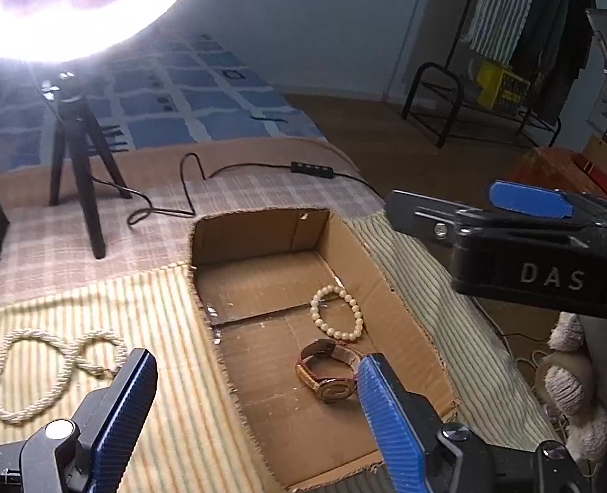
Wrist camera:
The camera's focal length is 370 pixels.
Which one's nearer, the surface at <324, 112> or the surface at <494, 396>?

the surface at <494, 396>

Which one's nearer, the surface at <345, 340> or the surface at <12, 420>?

the surface at <12, 420>

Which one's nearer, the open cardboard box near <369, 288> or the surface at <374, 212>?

the open cardboard box near <369, 288>

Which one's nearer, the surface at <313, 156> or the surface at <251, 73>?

the surface at <313, 156>

